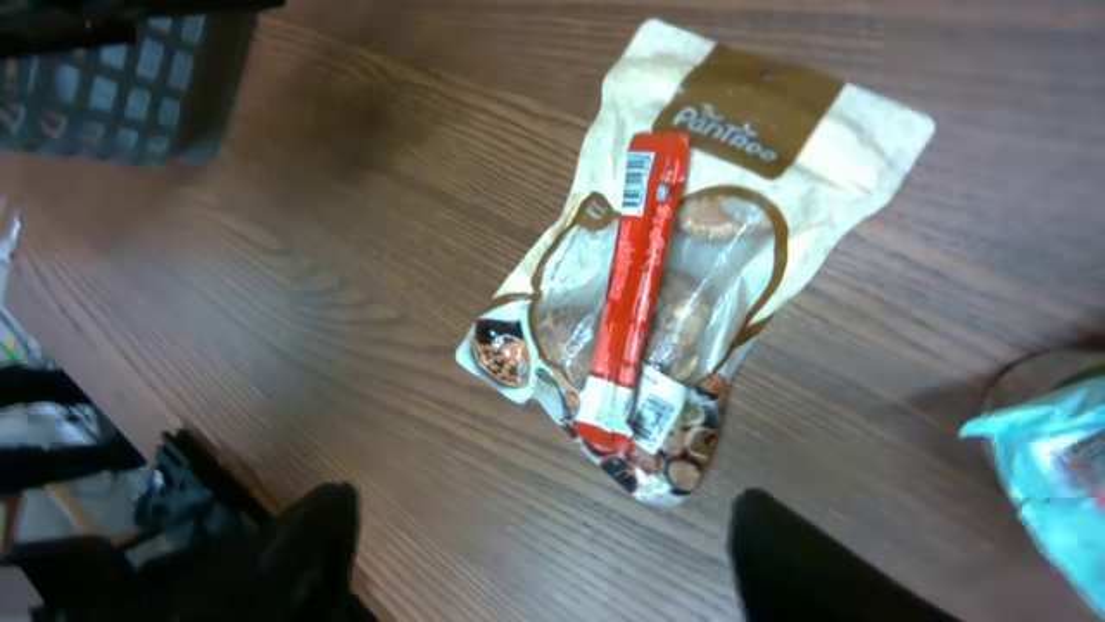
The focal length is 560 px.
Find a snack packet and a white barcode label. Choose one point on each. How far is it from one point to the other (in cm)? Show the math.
Snack packet: at (807, 145), depth ~ 25.9 cm
White barcode label: at (639, 163), depth ~ 28.0 cm
Difference in the image plane ~ 7.5 cm
Depth difference = 28.0 - 25.9 = 2.1 cm
Distance = sqrt(difference in the image plane**2 + depth difference**2) = sqrt(7.5**2 + 2.1**2) = 7.8 cm
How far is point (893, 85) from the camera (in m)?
0.26
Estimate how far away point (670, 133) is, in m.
0.28
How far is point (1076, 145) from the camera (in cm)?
22.9
